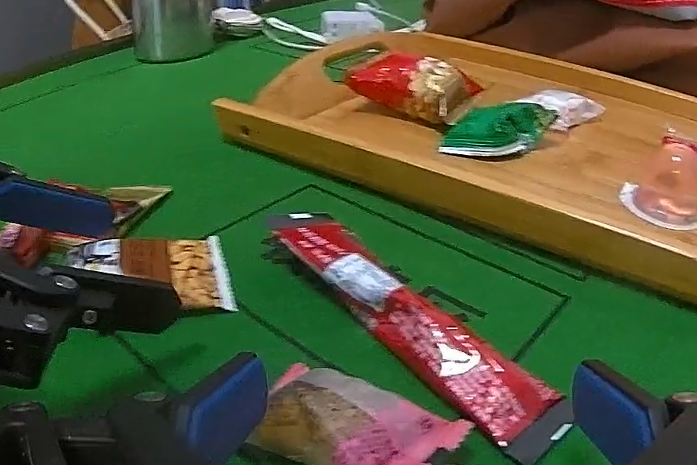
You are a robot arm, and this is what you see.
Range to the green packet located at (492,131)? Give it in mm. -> roughly 339 mm
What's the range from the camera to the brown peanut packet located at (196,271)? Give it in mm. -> roughly 241 mm
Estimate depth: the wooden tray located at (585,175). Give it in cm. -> roughly 33.7 cm
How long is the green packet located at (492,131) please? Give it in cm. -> roughly 7.0 cm
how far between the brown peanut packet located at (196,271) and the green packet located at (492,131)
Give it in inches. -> roughly 7.2 in
